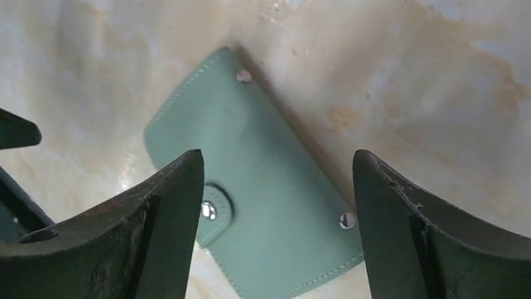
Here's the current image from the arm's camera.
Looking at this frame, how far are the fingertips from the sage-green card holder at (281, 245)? Distance is 4.7 centimetres.
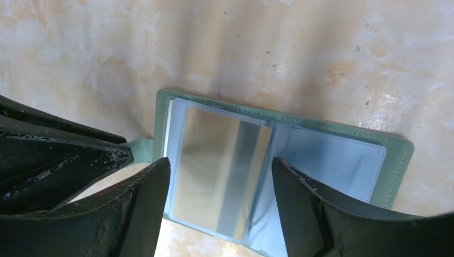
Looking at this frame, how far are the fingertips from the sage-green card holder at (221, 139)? Distance is 1.5 centimetres.
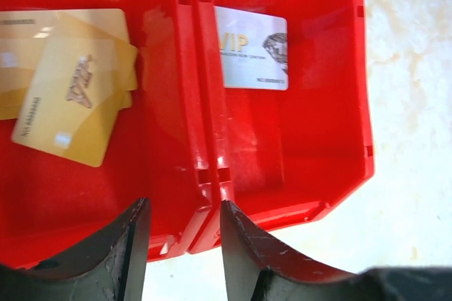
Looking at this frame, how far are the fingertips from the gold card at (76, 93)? Distance is 10.2 centimetres.
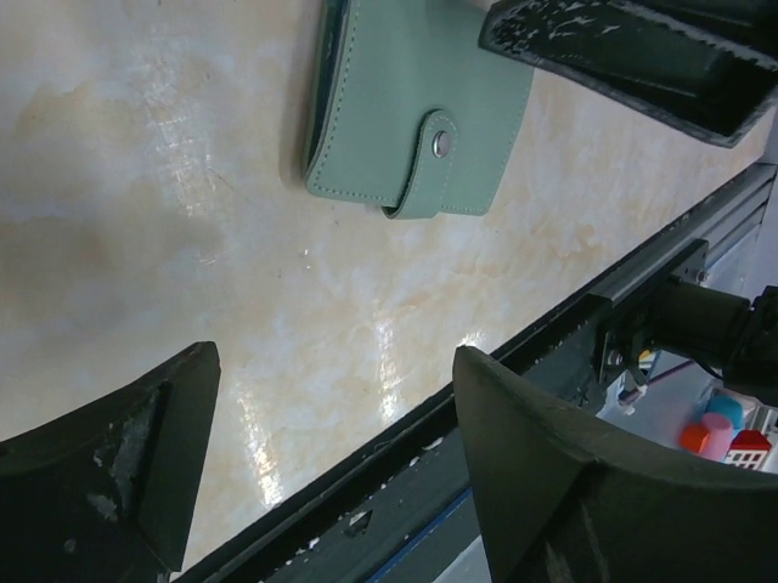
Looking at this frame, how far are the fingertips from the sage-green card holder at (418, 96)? Distance is 10.3 centimetres.
